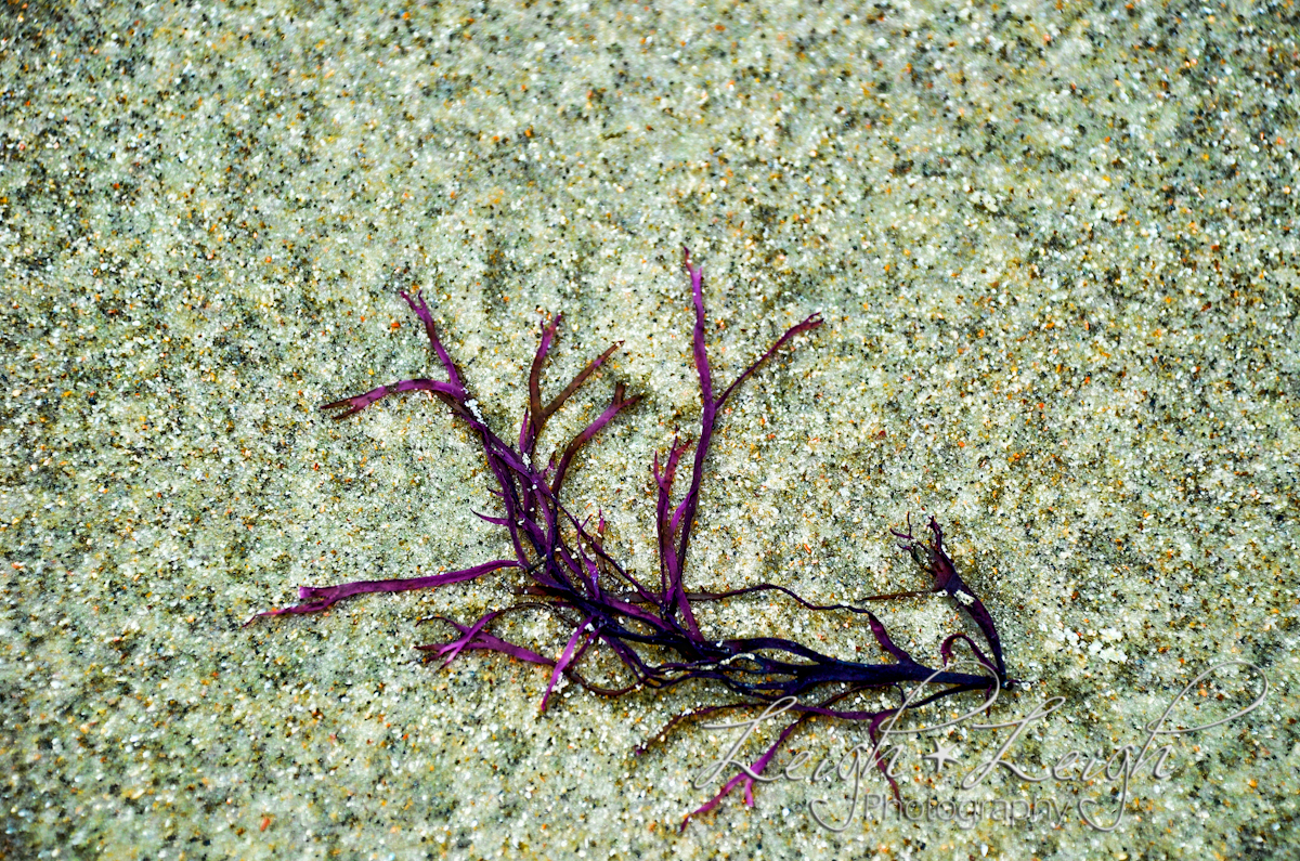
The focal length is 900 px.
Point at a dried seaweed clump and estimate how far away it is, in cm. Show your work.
Position in the image: (655, 605)
Edge pixels: (323, 407), (999, 683)
Size in pixels = √((999 − 323)² + (683 − 407)²) = 730 px
Physical size ≈ 10.5 cm
Depth = focal length × physical size ÷ size in pixels = 900 × 10.5 ÷ 730 = 12.9 cm
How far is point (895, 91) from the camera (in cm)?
14.2
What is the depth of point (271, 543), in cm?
13.5
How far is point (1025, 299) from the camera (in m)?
0.140
